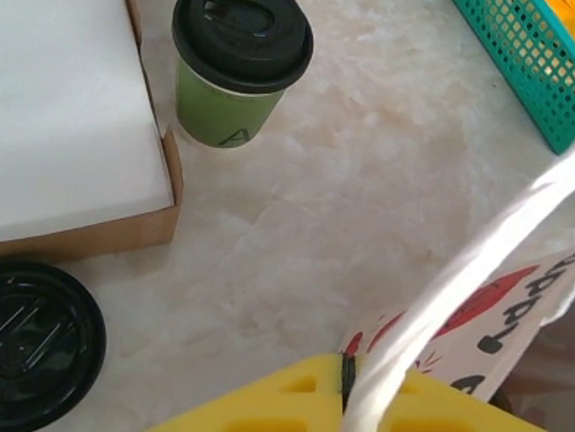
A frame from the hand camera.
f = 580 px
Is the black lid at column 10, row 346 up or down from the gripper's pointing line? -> down
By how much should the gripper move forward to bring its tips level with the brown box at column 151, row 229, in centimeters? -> 24.0 cm
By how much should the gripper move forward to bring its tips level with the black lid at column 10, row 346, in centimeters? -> 17.0 cm
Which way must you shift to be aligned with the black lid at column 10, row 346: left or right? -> left
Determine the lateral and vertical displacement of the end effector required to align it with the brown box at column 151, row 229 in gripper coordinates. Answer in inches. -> 4.9 in to the left, 4.6 in down
